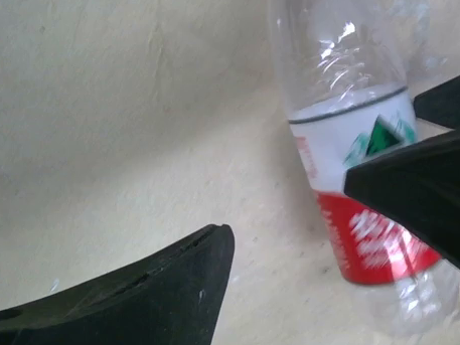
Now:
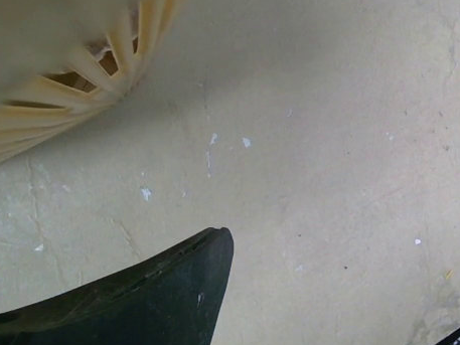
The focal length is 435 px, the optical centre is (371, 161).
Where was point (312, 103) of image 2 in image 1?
[94, 262]
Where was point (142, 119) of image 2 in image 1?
out of view
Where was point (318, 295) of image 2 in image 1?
out of view
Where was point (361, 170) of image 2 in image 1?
hidden
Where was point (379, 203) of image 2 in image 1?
out of view
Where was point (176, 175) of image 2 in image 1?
out of view
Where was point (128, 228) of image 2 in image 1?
out of view
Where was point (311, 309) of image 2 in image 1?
out of view
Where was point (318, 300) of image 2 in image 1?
out of view
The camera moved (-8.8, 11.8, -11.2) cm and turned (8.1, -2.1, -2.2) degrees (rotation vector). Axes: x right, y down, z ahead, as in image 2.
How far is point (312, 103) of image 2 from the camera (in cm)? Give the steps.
Same point in image 1: (94, 262)
Lens distortion: small
With the camera's turn undone = (94, 262) rotated by (-8.1, 2.1, 2.2) degrees = (100, 315)
Parallax in x = 100 − 312 = -212 px
Pixels from centre = 100 − 371 = -271 px
Depth = (focal length × move right − pixels from centre × move ahead) ÷ parallax = (435 × (-8.8) − (-271) × (-11.2)) ÷ (-212) = (-3828 − 3035.2) ÷ (-212) = -6863.2 ÷ (-212) = 32.4 cm
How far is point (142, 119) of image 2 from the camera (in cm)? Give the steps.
Same point in image 1: out of view, so can't triangulate
Depth ≈ 27.2 cm
